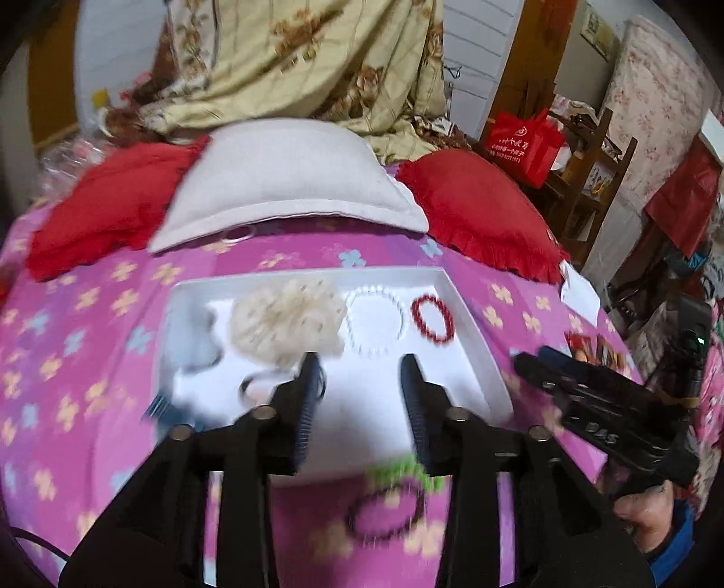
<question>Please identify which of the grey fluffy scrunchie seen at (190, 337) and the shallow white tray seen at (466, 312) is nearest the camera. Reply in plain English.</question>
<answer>The grey fluffy scrunchie.</answer>
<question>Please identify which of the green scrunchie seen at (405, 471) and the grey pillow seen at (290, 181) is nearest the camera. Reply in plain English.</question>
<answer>The green scrunchie.</answer>
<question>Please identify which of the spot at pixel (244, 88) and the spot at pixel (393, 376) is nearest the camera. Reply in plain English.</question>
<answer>The spot at pixel (393, 376).</answer>
